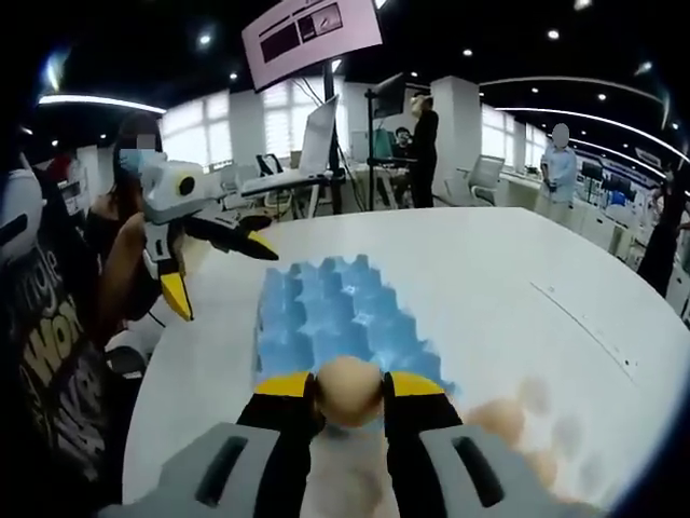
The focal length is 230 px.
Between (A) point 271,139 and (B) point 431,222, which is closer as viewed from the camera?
(B) point 431,222

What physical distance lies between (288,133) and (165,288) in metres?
4.372

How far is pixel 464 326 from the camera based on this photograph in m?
0.235

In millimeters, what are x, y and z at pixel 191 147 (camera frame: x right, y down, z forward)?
(-3013, -2283, 3151)

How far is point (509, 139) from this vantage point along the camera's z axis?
3941 mm

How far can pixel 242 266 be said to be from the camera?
1.270ft

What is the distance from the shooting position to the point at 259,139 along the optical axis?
11.555 feet

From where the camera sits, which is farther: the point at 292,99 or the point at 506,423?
the point at 292,99

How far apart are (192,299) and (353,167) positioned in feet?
6.989

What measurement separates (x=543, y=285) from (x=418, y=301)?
0.250m

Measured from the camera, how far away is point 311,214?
2042mm

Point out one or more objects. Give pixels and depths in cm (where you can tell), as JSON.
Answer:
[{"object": "large white table", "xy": [518, 281], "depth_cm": 30.7}, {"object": "tan egg", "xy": [348, 395], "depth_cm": 9.6}, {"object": "stand", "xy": [333, 140]}, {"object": "blue egg tray", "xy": [323, 318], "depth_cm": 21.6}]

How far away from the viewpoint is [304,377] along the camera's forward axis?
9.5cm

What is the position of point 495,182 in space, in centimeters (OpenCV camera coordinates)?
(137.1, -78.2, 171.1)

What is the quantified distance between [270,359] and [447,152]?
430.8 centimetres

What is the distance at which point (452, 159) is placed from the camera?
11.264 ft

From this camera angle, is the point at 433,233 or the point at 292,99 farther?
the point at 292,99

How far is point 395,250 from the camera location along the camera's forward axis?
1.368 feet
